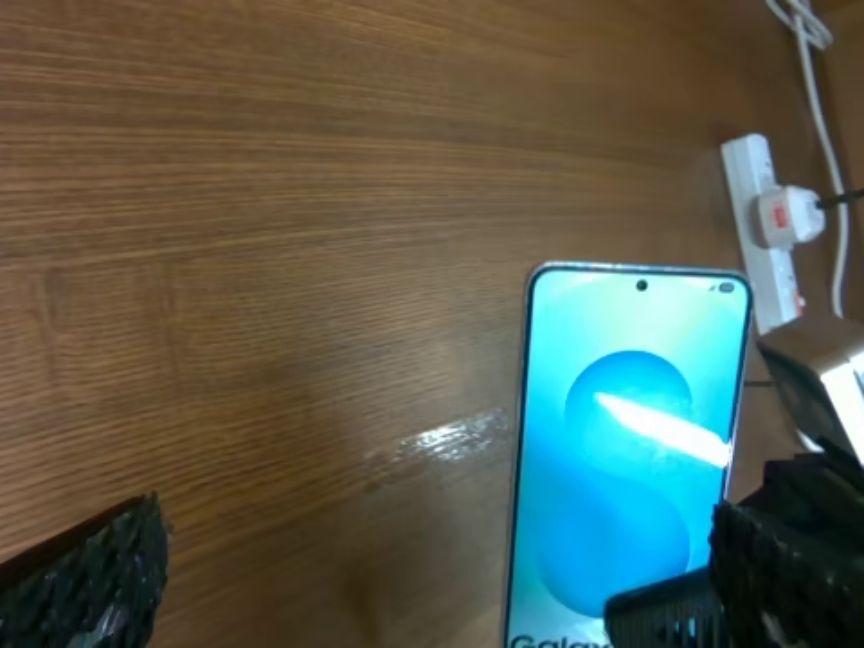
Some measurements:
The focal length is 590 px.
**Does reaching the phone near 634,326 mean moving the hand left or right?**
For the phone near 634,326, it's right.

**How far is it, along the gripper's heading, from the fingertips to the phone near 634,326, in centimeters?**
Roughly 5.9 cm ahead of the tips.

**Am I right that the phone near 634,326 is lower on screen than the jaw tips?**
No.

